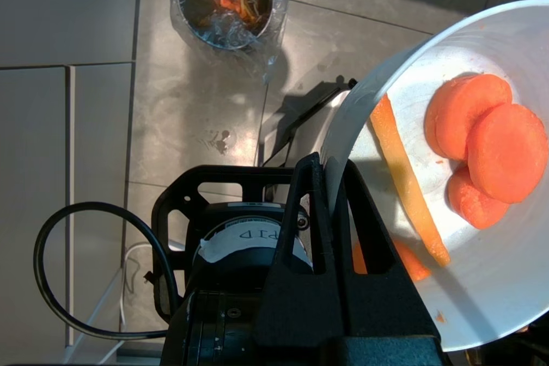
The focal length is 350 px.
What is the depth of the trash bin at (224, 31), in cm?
71.3
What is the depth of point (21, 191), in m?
0.485
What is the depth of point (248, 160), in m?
1.067
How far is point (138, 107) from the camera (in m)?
0.971
